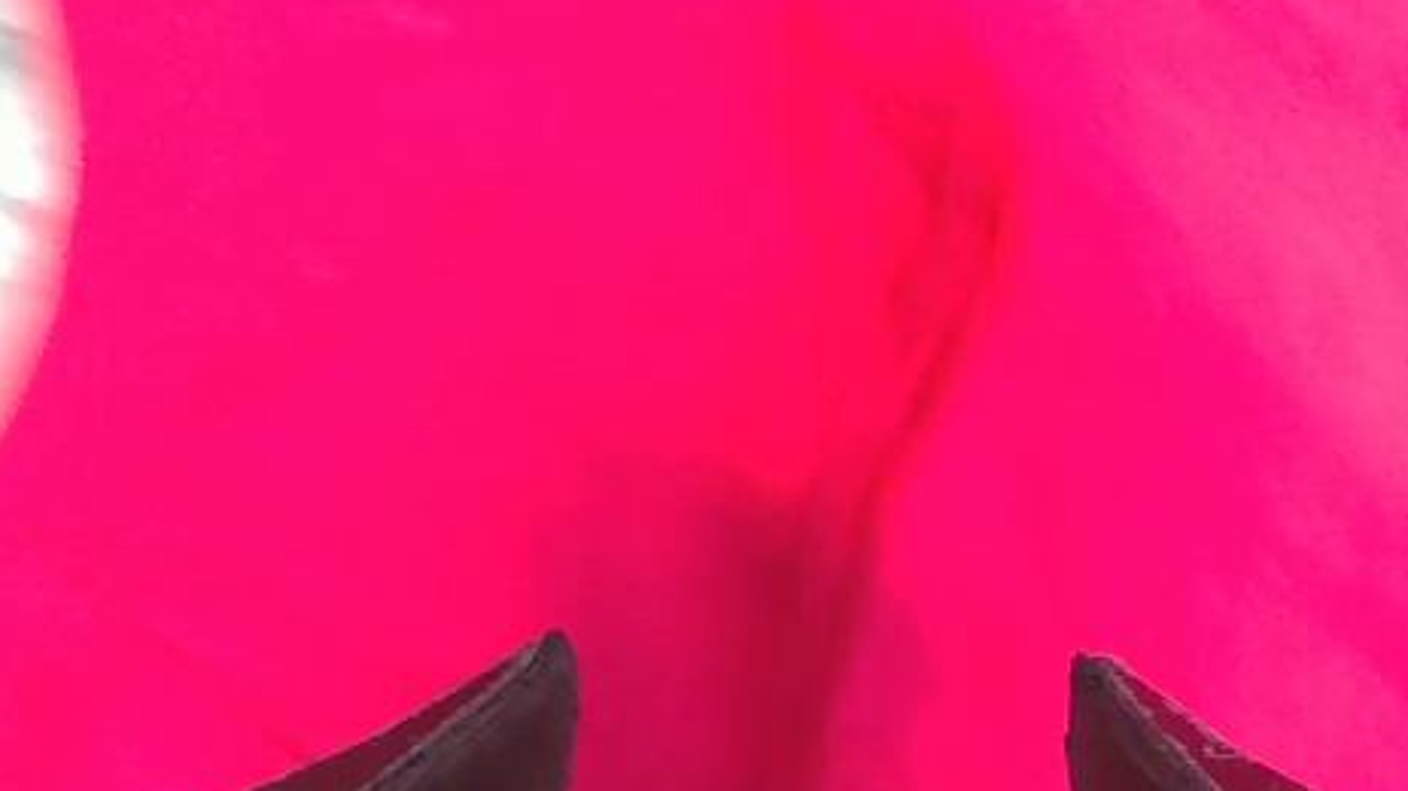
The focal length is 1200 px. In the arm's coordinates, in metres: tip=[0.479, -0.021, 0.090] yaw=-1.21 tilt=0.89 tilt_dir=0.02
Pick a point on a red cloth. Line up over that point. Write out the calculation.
Red cloth: pixel (846, 260)
Spot straight below the gripper: (686, 609)
Gap right in the picture ≈ 0.028 m
Gap up in the picture ≈ 0.063 m
Picture right, in the arm's axes = (cos(yaw), sin(yaw)) = (cos(-1.21), sin(-1.21)) = (0.353, -0.936)
Picture up, in the arm's axes = (-sin(yaw), cos(yaw)) = (0.936, 0.353)
Move = gap right × picture right + gap up × picture up = 0.028 × (0.353, -0.936) + 0.063 × (0.936, 0.353) = (0.069, -0.004) m
Goal = tip + move = (0.479, -0.021) + (0.069, -0.004) = (0.548, -0.025) m
Length of the move = √(0.069² + (-0.004)²) = 0.069 m
Lined up already (within 0.02 m)? 0.069 ≥ 0.02, so no
